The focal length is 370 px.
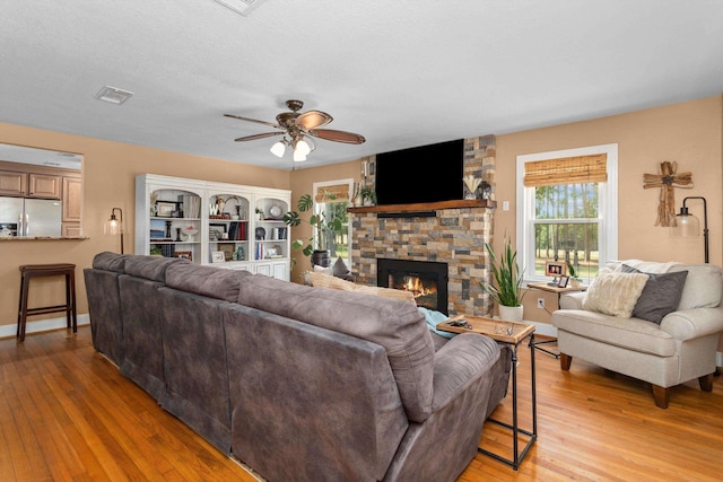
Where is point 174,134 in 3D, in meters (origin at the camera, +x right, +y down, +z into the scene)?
(-2.34, -1.33, 4.62)

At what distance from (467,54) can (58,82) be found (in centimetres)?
325

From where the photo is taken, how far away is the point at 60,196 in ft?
19.1

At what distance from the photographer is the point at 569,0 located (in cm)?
195

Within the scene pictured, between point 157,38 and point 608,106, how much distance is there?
3.85 meters

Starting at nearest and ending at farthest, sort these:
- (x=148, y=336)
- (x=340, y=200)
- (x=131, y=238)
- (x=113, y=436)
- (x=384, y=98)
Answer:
(x=113, y=436)
(x=148, y=336)
(x=384, y=98)
(x=131, y=238)
(x=340, y=200)

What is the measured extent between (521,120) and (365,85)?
6.34ft

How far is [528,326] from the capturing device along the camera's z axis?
2.20 m

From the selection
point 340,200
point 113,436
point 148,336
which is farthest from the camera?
point 340,200

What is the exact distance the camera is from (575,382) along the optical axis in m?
2.98

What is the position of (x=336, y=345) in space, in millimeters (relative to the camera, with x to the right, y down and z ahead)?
(-90, 374, 1311)

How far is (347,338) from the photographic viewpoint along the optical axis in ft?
4.34

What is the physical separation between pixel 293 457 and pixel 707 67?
3.78m

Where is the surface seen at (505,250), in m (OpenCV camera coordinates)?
(1.78, 0.11, 4.55)

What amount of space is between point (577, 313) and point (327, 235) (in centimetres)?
438

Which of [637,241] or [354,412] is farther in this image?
[637,241]

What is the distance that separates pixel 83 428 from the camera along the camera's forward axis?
2.23 metres

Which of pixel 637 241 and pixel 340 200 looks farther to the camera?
pixel 340 200

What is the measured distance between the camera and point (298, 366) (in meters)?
1.45

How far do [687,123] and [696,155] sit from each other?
308 millimetres

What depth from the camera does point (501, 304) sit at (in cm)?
422

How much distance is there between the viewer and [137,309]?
104 inches

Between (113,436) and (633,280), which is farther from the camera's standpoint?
(633,280)
